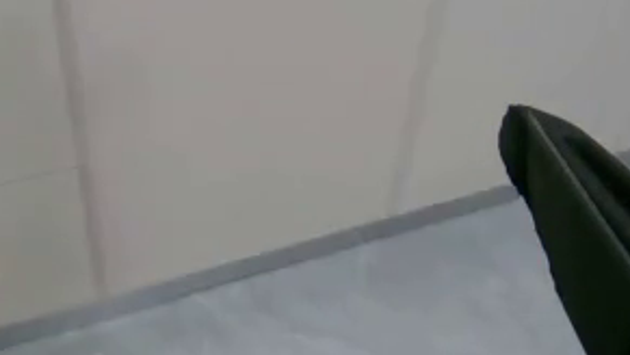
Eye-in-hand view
> distance from camera to the spot at pixel (587,57)?
45.9 in
> The spot at pixel (284,161) — depth?
38.2 in
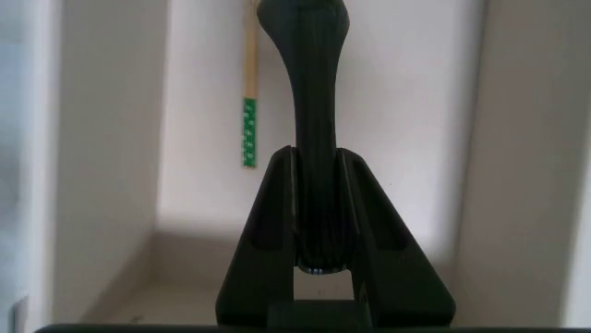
> distance from camera to the chopsticks at (248,110)?
13.1 in
> The spot at pixel (361,120) — depth?
12.8 in
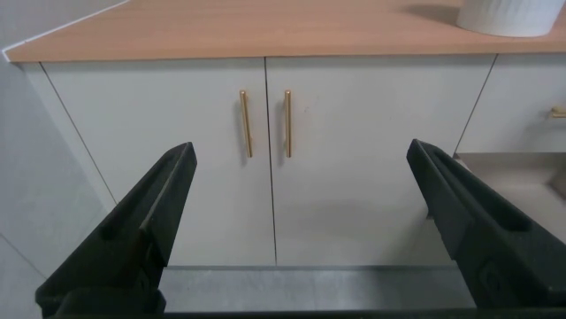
> distance from camera to the spot at pixel (526,60)?
20.2 in
> The cabinet doors at (363,185) — depth?
27.7 in
